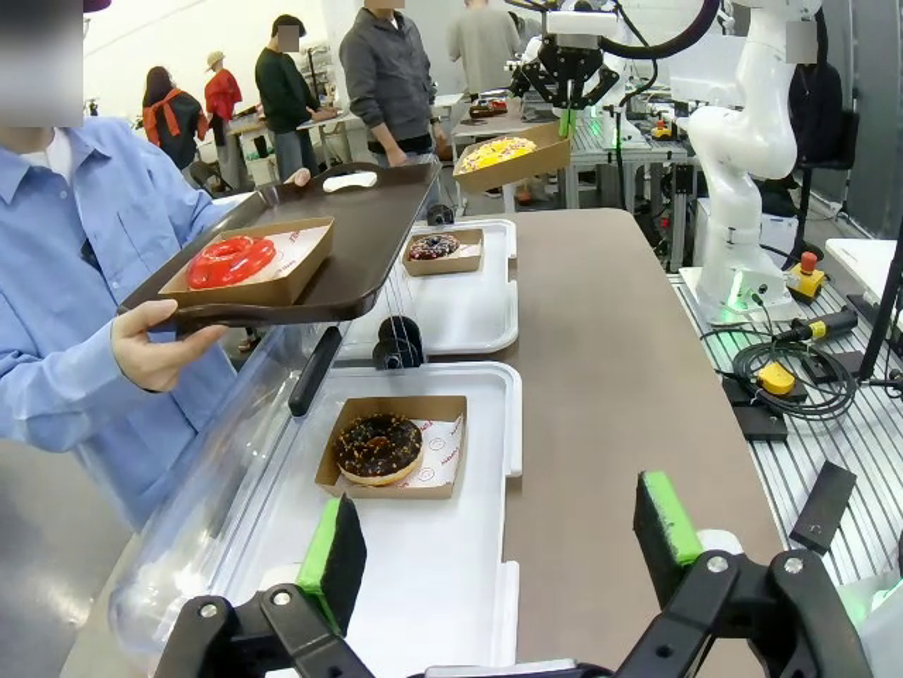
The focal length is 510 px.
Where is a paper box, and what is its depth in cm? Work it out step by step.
Pixel: (433, 480)
Opposite edges: (326, 447), (464, 447)
Apparent size = 464 − 326 = 138 px
Real size ≈ 14.6 cm
Depth = focal length × real size / apparent size = 510 × 14.6 / 138 = 54.0 cm
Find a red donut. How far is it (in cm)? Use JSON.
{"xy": [227, 262], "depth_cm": 44.3}
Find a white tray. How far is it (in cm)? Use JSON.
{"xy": [438, 603], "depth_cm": 39.0}
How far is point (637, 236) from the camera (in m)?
0.944
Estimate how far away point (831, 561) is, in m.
0.466
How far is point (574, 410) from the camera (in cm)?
57.1
